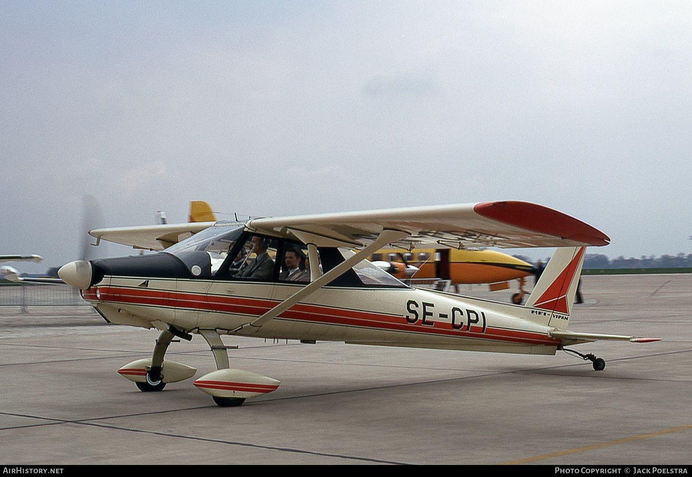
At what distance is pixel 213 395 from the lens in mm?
8312

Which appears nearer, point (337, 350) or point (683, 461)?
point (683, 461)

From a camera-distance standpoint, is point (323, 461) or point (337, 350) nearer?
point (323, 461)

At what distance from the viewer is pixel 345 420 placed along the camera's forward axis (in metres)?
7.61

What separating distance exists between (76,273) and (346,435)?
325 centimetres

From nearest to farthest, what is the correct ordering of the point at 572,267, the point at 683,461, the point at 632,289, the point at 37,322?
the point at 683,461, the point at 572,267, the point at 37,322, the point at 632,289

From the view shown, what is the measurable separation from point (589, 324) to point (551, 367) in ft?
28.1

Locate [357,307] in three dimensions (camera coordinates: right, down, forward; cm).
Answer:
(14, 85, 986)

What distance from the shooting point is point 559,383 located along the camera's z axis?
1015 centimetres

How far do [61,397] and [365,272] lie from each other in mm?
3898

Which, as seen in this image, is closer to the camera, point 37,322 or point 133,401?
point 133,401

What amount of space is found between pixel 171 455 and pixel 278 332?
3611 millimetres

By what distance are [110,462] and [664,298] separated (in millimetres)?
32333

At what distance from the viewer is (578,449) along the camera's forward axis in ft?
19.7

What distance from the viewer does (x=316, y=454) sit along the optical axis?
19.7 ft

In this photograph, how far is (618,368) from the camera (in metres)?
11.6

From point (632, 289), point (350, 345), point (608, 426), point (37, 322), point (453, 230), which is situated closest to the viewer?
point (608, 426)

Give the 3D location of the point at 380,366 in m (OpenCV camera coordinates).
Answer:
(0.54, 2.00, 12.47)

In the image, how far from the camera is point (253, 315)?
9133 mm

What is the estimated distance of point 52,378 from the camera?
1108 cm

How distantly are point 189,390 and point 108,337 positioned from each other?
9198 mm

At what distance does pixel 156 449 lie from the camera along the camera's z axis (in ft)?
20.2

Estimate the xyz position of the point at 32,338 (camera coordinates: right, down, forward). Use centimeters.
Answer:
(-712, 226, 1816)
